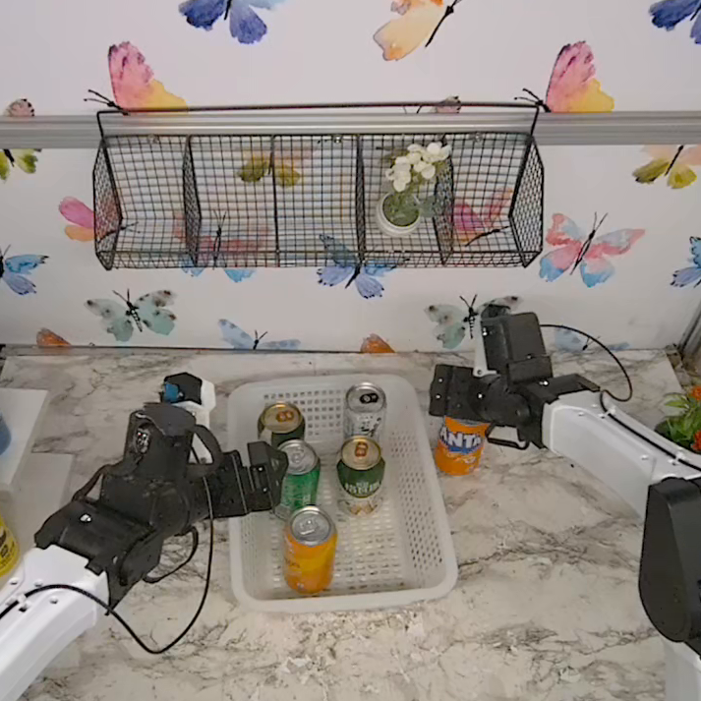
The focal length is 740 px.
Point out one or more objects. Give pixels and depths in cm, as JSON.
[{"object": "orange yellow Schweppes can", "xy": [311, 534], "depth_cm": 88.6}, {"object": "silver drink can", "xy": [365, 402], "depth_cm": 97.5}, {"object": "white flowers in vase", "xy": [399, 210], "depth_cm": 97.6}]
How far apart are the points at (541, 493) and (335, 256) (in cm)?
46.0
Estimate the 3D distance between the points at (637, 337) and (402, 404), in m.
0.479
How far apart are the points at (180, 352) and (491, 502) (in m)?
0.562
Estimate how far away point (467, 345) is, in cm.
123.5
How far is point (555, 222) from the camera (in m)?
1.087
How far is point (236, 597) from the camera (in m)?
0.848
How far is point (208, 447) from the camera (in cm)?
63.5
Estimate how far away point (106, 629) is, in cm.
92.8
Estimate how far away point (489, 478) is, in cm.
107.4
